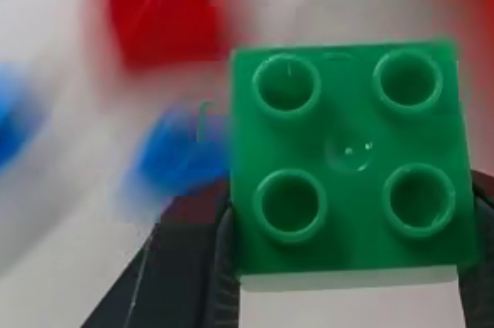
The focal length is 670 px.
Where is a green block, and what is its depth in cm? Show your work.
Pixel: (356, 164)
Opposite edges: (231, 169), (468, 159)
Size in the image = √((468 − 231)² + (169 − 159)²) = 237 px
True size ≈ 3.1 cm
Depth = focal length × true size / size in the image = 670 × 3.1 / 237 = 8.8 cm
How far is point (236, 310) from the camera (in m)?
0.081
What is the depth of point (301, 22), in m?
0.172
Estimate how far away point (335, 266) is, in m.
0.083
